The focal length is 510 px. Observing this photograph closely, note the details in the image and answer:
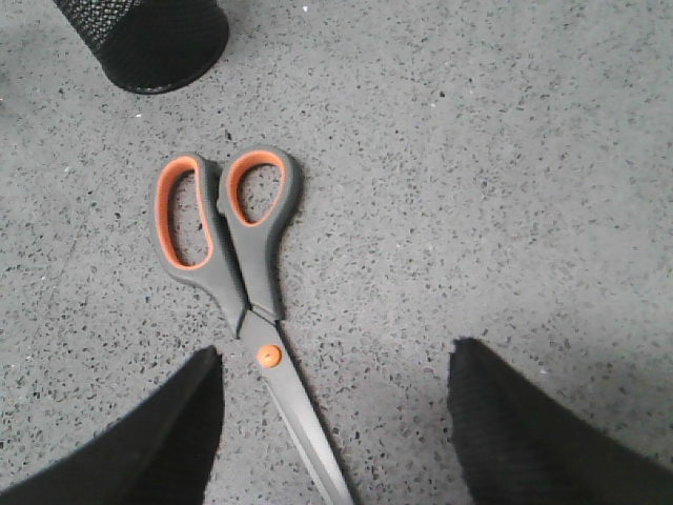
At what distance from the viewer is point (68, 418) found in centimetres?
23.3

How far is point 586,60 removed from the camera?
27.3 centimetres

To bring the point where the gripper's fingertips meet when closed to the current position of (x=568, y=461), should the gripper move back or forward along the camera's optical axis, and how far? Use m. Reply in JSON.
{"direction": "back", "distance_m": 0.048}

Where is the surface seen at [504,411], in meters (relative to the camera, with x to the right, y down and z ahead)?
(0.027, 0.028, 0.085)

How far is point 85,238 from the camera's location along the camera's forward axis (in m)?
0.275

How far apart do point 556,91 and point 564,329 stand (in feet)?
0.418

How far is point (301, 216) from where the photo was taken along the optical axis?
26.0 centimetres

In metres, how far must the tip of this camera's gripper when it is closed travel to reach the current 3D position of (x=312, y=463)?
0.105

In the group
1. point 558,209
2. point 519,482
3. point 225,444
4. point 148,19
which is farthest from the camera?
point 148,19

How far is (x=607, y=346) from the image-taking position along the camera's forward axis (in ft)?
0.682

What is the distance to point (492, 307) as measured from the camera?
22.3 cm

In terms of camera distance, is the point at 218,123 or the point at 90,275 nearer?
the point at 90,275

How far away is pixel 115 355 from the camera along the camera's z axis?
0.796 ft

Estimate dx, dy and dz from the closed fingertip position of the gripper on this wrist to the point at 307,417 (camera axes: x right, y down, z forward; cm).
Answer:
(-1.4, 4.0, 9.4)

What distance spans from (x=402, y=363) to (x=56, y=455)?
0.156 metres

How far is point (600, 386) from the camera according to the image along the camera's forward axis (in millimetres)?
202

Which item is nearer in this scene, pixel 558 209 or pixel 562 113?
pixel 558 209

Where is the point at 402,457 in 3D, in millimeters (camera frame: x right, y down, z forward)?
(24, 84, 203)

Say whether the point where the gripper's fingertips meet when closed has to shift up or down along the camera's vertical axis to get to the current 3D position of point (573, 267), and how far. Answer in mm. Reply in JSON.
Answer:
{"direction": "up", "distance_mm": 21}

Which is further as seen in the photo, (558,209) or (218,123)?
(218,123)

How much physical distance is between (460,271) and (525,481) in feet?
0.522

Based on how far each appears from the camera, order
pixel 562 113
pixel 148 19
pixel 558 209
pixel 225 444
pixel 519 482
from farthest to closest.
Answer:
pixel 148 19 > pixel 562 113 > pixel 558 209 > pixel 225 444 > pixel 519 482

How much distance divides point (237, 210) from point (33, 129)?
6.26 inches

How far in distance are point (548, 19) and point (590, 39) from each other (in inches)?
1.04

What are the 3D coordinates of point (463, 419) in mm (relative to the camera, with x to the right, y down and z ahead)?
(25, 37, 107)

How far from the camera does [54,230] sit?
0.281 meters

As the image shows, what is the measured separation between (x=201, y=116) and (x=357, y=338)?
0.163m
